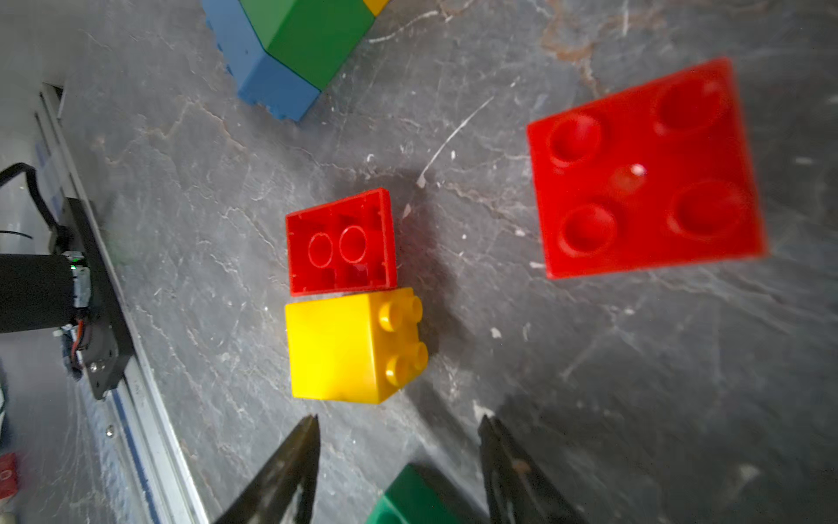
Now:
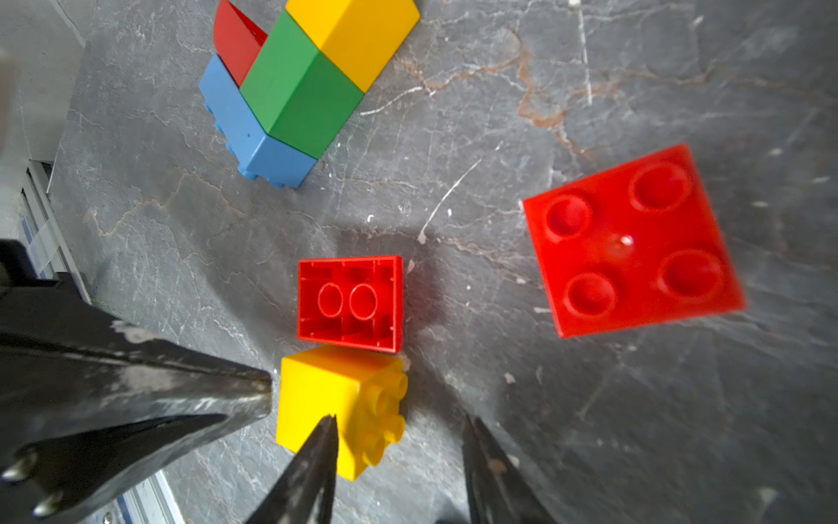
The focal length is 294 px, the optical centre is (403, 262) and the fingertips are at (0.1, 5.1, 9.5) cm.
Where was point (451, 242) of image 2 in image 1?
[451, 187]
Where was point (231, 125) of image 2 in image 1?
[229, 41]
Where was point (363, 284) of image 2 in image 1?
[353, 226]
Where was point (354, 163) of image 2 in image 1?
[358, 96]
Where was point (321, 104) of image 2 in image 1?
[326, 21]
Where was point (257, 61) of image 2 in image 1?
out of view
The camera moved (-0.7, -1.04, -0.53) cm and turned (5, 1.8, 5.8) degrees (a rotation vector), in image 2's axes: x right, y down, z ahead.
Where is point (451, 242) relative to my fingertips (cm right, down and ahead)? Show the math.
In image 1: (451, 187)
Lens distortion: small, but non-square pixels can throw off triangulation
Estimated depth: about 11.8 cm
Right of the camera = (x - centre x) * depth / focal length = (451 - 403) * 11.8 / 294 = 1.9 cm
Down from the camera = (y - centre y) * depth / focal length = (242 - 262) * 11.8 / 294 = -0.8 cm
From the fingertips = (right, down, depth) - fingertips = (1.9, -0.8, 11.8) - (0.1, 5.1, 9.5) = (1.8, -5.9, 2.3) cm
If I closed now, would that point be between the fingertips? no
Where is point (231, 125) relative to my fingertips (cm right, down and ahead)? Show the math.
In image 1: (229, 41)
Lens distortion: small, but non-square pixels can throw off triangulation
Estimated depth: about 13.8 cm
Right of the camera: about -8.1 cm
Down from the camera: about -6.0 cm
From the fingertips = (right, down, depth) - fingertips = (-8.1, -6.0, 13.8) - (0.1, 5.1, 9.5) = (-8.2, -11.1, 4.3) cm
If I closed now, would that point be between the fingertips? no
